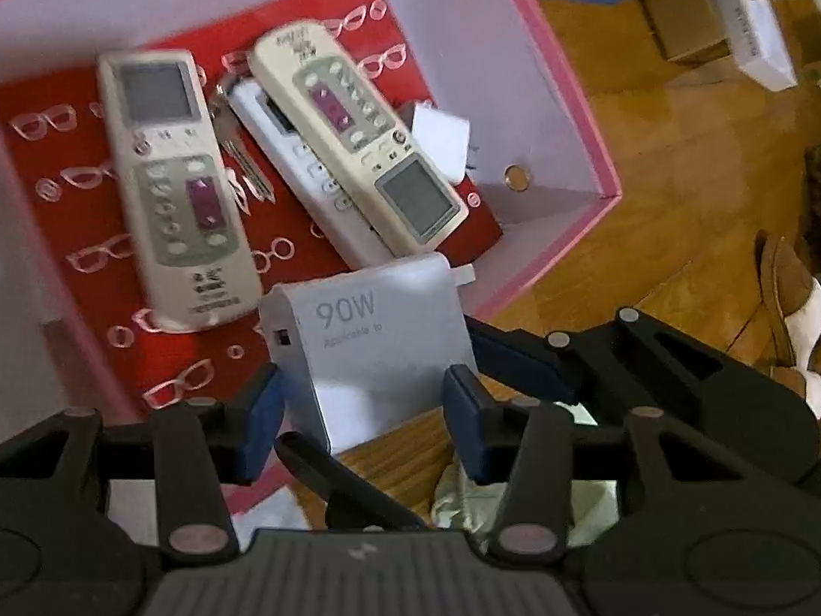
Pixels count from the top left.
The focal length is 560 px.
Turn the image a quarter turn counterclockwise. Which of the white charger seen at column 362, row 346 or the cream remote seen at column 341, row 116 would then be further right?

The white charger

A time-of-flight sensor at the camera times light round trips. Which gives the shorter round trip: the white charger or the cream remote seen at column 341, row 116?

The white charger

